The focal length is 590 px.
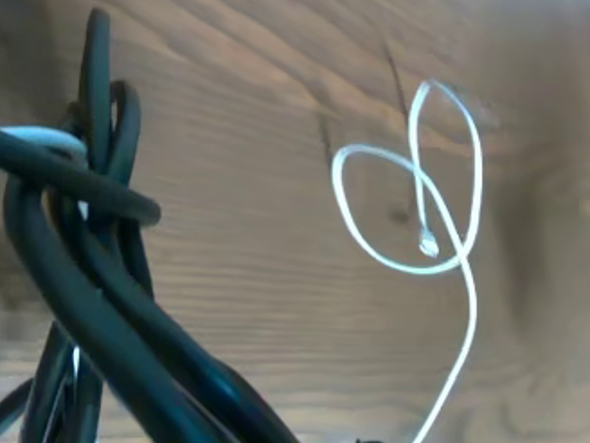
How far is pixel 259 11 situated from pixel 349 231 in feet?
0.442

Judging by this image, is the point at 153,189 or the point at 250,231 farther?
the point at 250,231

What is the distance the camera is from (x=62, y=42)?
0.728ft

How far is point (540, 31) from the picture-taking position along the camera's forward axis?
50.5 centimetres

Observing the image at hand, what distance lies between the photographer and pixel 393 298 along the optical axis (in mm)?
391

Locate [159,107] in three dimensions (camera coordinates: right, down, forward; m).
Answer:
(-0.058, -0.049, 0.254)

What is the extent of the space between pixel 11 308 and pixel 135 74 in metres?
0.105

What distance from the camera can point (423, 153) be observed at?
398mm

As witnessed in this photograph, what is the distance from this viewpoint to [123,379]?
0.070m

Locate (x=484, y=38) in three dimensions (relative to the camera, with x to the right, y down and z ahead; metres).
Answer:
(0.142, -0.136, 0.440)

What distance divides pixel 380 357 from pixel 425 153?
0.463 ft

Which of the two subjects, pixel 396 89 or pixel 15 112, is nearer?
pixel 15 112

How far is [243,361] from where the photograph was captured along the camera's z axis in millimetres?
301

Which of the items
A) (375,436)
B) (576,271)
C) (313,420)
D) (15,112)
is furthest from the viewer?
(576,271)

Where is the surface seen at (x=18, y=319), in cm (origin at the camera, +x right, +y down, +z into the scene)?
(-10.4, 3.7, 22.0)

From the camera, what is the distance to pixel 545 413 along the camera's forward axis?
0.602 meters

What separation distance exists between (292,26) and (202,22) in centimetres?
5.6

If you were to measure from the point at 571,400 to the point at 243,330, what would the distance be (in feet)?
1.614

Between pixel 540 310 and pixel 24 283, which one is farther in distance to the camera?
pixel 540 310

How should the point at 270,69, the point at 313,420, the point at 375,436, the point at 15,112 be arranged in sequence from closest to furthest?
the point at 15,112, the point at 270,69, the point at 313,420, the point at 375,436

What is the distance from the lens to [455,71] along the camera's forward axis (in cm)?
41.7

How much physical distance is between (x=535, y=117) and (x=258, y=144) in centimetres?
32.4

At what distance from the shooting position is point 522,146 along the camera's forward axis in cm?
50.4
